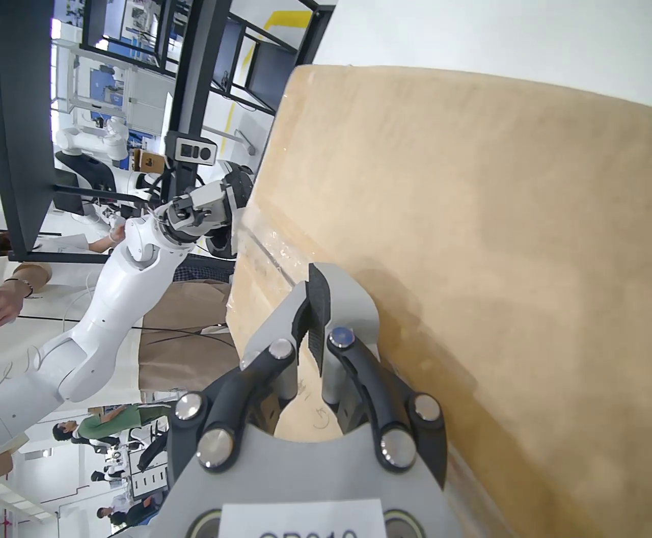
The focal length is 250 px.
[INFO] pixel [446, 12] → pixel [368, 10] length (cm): 14
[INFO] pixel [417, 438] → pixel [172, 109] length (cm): 94
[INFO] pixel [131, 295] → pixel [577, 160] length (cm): 56
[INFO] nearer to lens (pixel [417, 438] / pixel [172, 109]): pixel [417, 438]
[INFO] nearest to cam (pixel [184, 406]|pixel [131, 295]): pixel [184, 406]
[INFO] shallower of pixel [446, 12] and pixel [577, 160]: pixel [577, 160]
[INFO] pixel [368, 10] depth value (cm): 32
